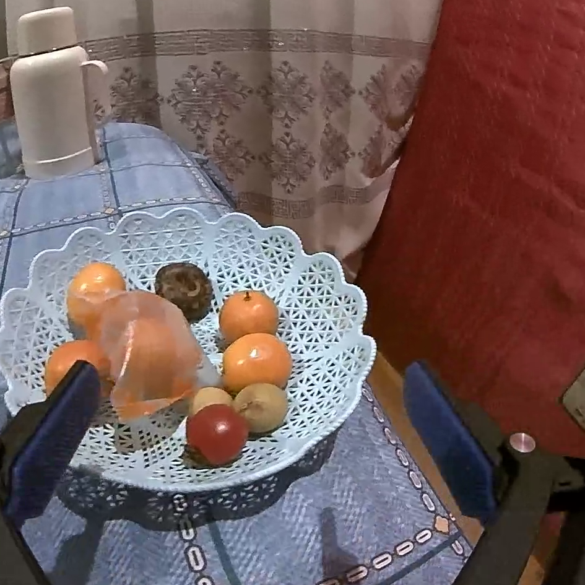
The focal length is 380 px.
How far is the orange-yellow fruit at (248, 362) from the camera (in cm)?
21.5
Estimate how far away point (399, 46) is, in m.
0.82
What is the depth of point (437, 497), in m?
0.15
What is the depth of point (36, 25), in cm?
38.0
